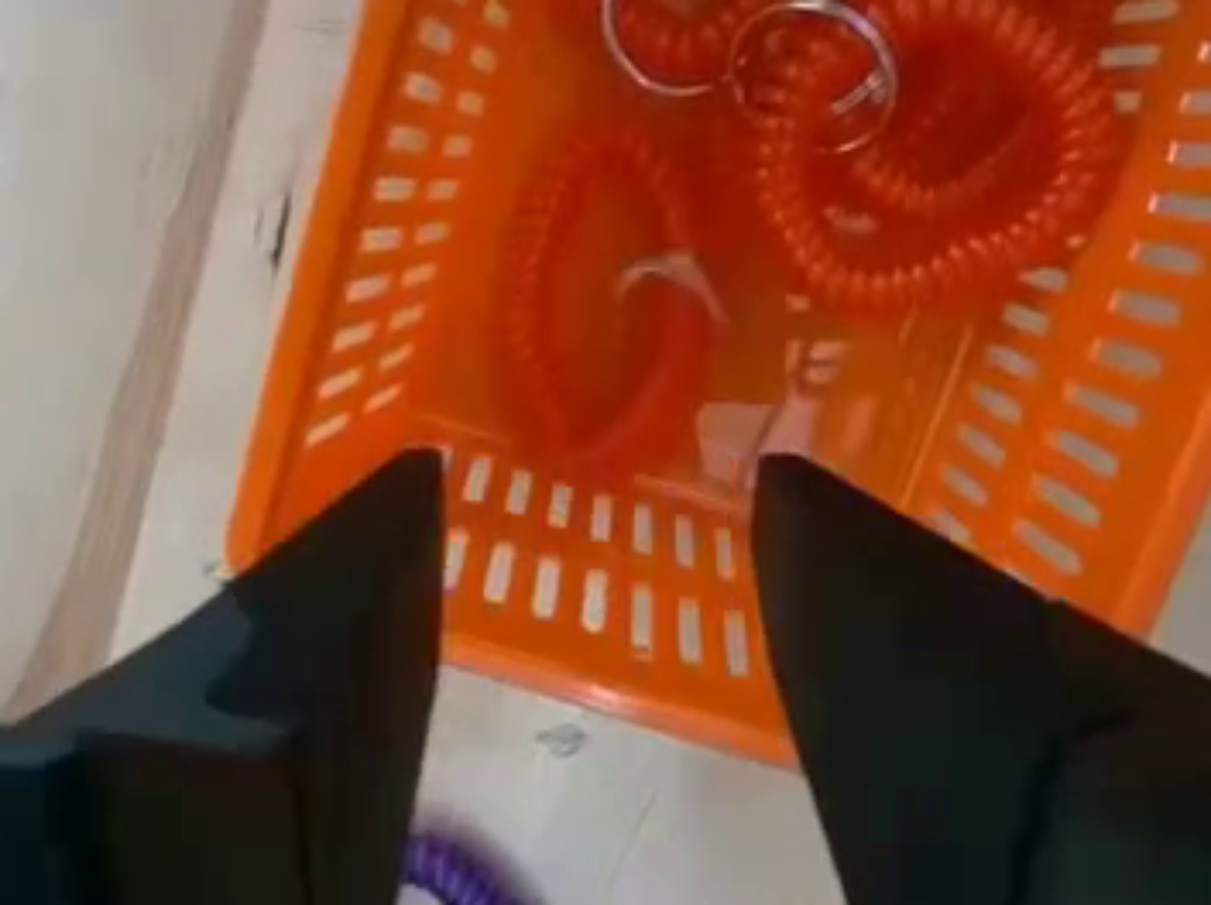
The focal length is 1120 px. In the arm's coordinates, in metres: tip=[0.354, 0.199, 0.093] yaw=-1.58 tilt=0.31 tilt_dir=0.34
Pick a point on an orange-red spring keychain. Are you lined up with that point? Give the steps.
Orange-red spring keychain: at (615, 440)
Spot straight below the gripper: (634, 404)
Offset right in the image ≈ -0.004 m
Offset up in the image ≈ -0.006 m
Image right, in the arm's axes = (cos(yaw), sin(yaw)) = (cos(-1.58), sin(-1.58)) = (-0.009, -1.000)
Image up, in the arm's axes = (-sin(yaw), cos(yaw)) = (1.000, -0.009)
Move = offset right · image right + offset up · image up = -0.004 · (-0.009, -1.000) + (-0.006) · (1.000, -0.009) = (-0.006, 0.004) m
Target = tip + move = (0.354, 0.199) + (-0.006, 0.004) = (0.348, 0.203) m
Length of the move = √((-0.006)² + 0.004²) = 0.007 m
Lined up (within 0.02 m)? 0.007 < 0.02, so yes
